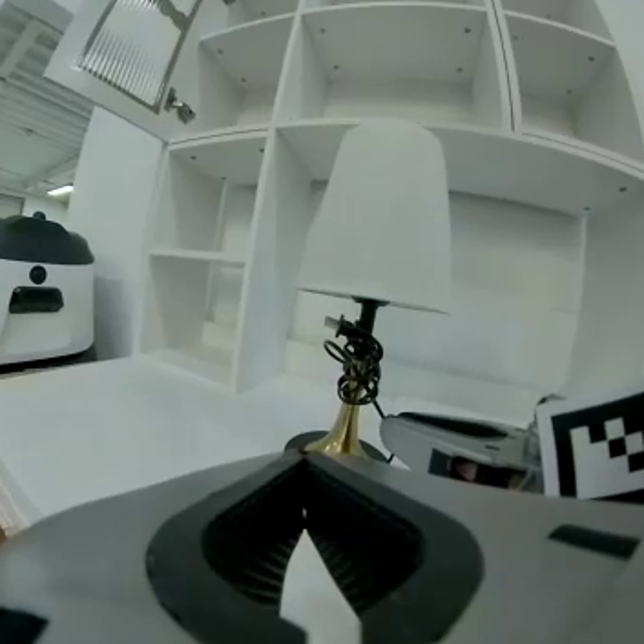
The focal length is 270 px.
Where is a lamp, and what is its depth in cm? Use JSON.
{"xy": [374, 218], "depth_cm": 21.5}
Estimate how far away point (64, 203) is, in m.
4.721
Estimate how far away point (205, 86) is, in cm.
57.7
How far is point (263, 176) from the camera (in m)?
0.455
